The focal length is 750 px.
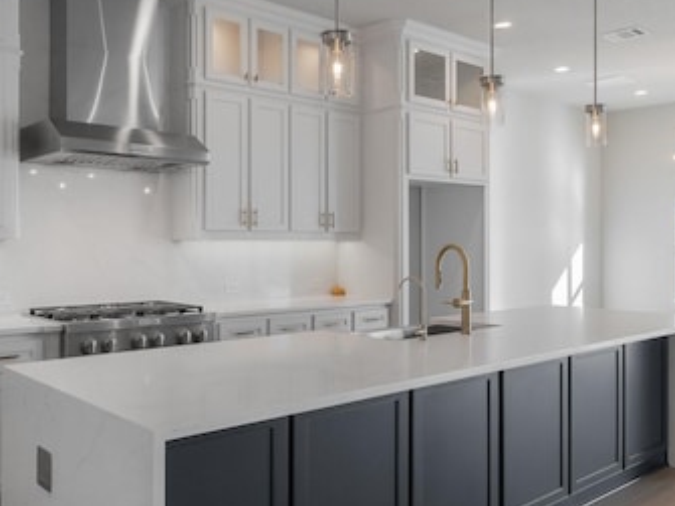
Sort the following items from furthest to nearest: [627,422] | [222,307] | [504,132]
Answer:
[504,132]
[222,307]
[627,422]

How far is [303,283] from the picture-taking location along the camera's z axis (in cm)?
577

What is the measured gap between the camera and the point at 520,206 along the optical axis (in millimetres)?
7909

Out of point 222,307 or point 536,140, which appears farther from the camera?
point 536,140

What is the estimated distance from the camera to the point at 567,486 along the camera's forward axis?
3491 mm

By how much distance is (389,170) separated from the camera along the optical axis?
18.1 ft

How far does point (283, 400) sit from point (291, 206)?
10.7ft

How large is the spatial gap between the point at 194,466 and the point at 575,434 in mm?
2165

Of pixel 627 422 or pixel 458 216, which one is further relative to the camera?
pixel 458 216

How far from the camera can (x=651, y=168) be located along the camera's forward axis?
864cm

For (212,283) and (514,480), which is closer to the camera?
(514,480)

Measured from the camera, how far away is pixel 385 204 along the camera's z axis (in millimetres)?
5561

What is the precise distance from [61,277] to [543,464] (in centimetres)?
289

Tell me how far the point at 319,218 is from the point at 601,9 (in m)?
2.41

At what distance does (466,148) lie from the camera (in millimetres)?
6029

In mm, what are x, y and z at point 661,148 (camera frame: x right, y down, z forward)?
(3707, -1200, 8544)

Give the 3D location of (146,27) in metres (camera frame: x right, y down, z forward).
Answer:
(-1.14, -1.34, 4.42)

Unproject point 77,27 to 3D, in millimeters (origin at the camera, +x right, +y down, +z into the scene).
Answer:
(-1454, -1263, 4153)

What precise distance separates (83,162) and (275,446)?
8.91 feet

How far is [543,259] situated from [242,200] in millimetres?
4370

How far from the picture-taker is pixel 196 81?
468cm

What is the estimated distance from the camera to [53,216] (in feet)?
14.5

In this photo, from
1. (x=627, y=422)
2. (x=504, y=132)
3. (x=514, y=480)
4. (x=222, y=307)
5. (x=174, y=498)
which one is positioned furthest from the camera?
(x=504, y=132)
